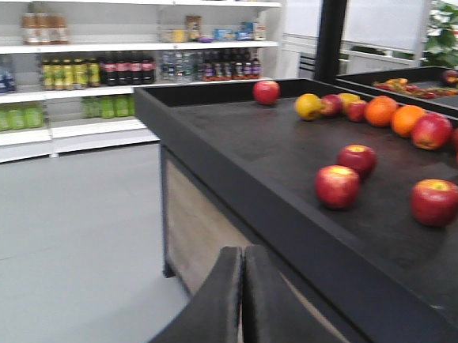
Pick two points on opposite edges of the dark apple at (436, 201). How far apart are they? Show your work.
True span ≈ 8.1 cm
Endpoints: (436, 179), (436, 226)
Span in pixels = 226 − 179 = 47 px
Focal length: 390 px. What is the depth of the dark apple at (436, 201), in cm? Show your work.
Depth = focal length × true span / span in pixels = 390 × 8.1 / 47 = 67.2 cm
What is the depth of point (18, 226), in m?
1.94
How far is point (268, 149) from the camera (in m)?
1.01
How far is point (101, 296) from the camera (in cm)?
149.3
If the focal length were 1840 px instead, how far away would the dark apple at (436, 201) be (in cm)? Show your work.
Depth = focal length × true span / span in pixels = 1840 × 8.1 / 47 = 317.1 cm
